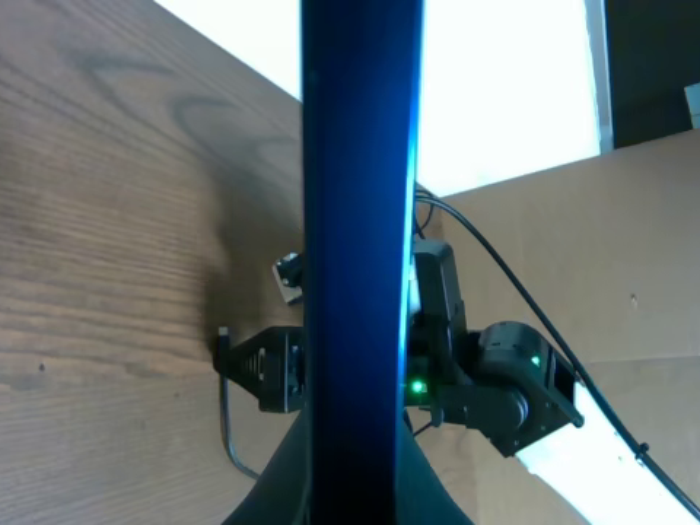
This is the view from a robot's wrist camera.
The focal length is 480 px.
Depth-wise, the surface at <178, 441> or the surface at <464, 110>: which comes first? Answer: surface at <178, 441>
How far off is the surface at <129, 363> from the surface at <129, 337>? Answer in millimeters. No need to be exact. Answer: 20
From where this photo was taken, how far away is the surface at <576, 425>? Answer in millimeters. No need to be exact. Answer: 301
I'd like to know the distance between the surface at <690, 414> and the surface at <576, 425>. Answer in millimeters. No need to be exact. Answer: 733
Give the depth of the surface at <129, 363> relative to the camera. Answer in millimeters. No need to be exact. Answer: 362
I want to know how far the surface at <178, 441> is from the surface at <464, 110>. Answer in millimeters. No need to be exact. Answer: 662
